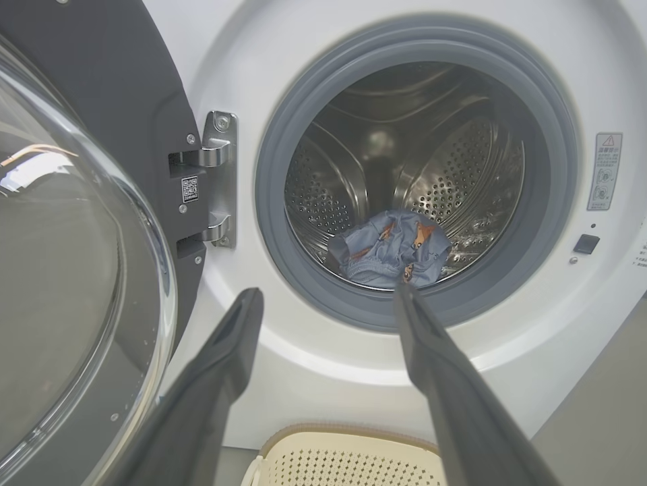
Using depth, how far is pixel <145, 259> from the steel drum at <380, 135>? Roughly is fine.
0.51 meters.
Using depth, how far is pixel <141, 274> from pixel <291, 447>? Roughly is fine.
0.35 meters.
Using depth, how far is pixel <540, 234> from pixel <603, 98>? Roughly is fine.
0.14 meters.
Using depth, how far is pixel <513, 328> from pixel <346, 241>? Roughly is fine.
0.24 meters.
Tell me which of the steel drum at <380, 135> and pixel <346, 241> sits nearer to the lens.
Pixel <346, 241>.
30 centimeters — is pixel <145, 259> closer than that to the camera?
Yes.
